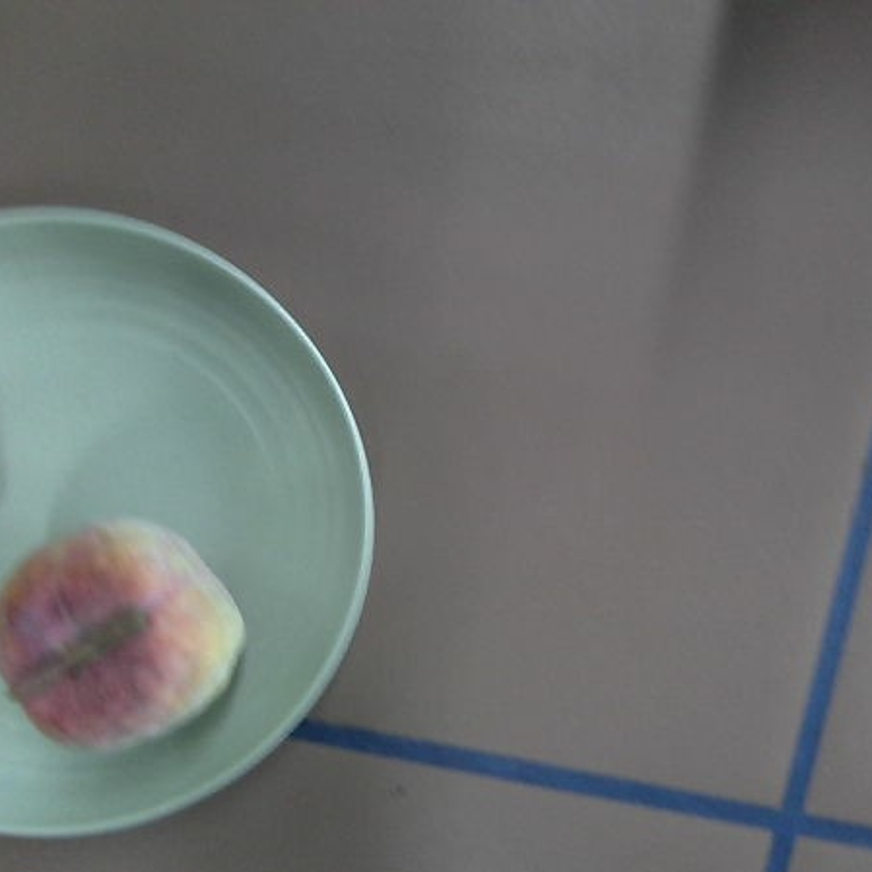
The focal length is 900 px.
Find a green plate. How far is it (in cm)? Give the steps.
Position in the image: (107, 373)
Edges: (131, 220), (131, 824)
Size in pixels = 824 - 220 = 604 px
Physical size ~ 21.7 cm
Distance from the camera = focal length * physical size / size in pixels = 900 * 21.7 / 604 = 32.3 cm
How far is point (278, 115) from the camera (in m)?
0.35
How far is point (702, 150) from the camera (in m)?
0.36
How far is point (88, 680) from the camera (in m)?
0.28
